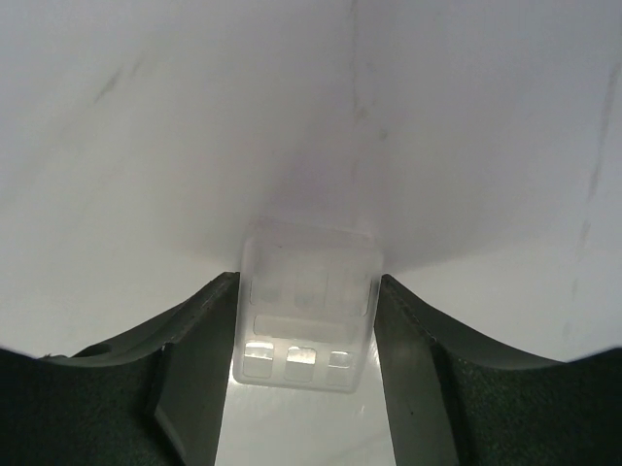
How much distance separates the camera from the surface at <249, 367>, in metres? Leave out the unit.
0.145

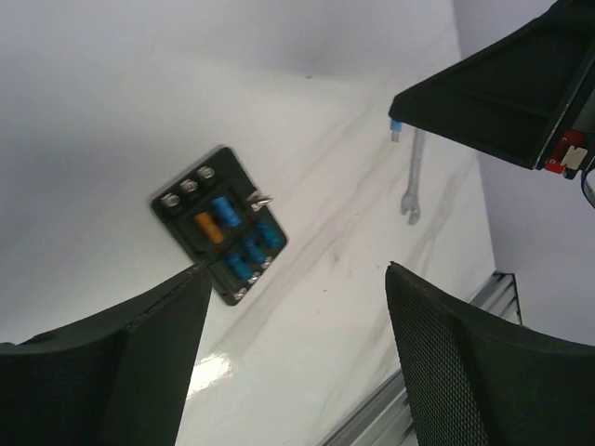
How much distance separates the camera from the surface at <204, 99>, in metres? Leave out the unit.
0.241

